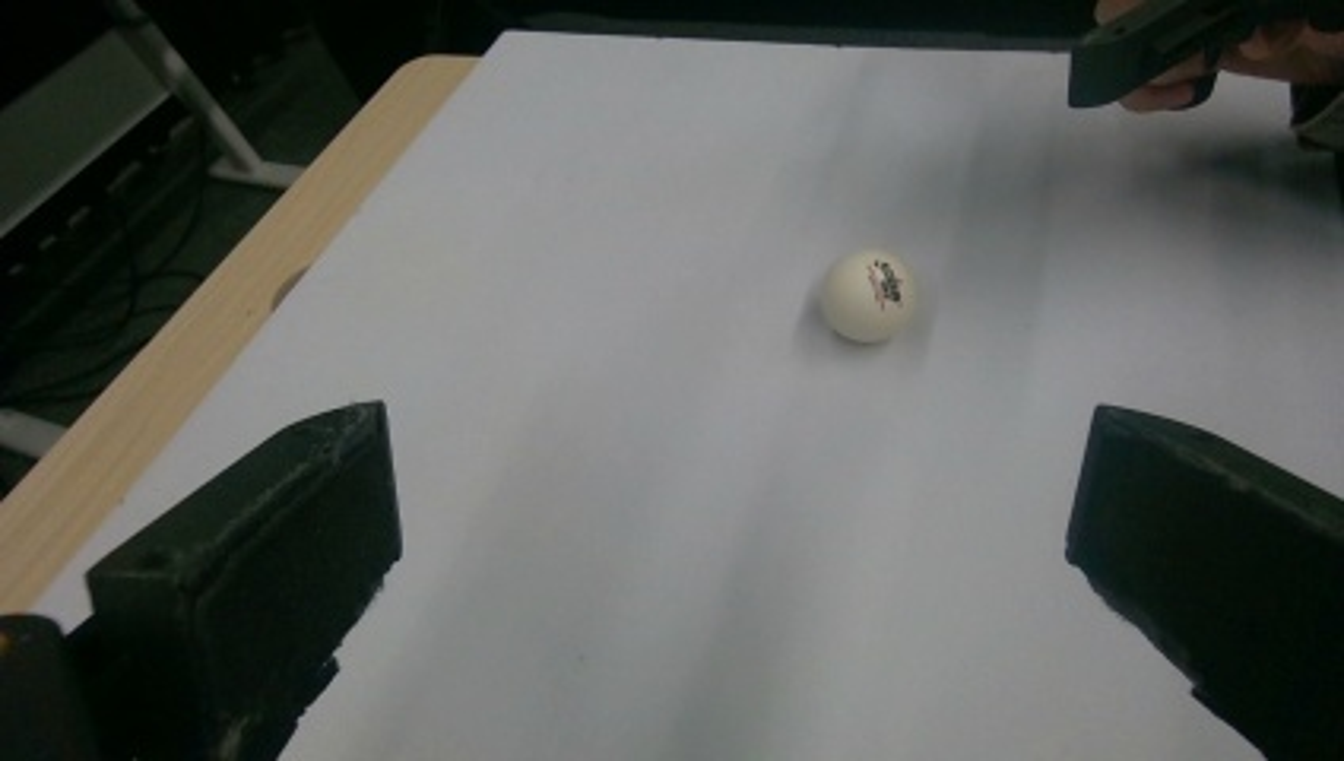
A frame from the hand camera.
### will need to grip the white ball, how wide is it
a) 1.5 inches
b) 3.1 inches
c) 6.4 inches
a

### Estimate the camera's range to the white ball.
a) 19.5 inches
b) 10.9 inches
b

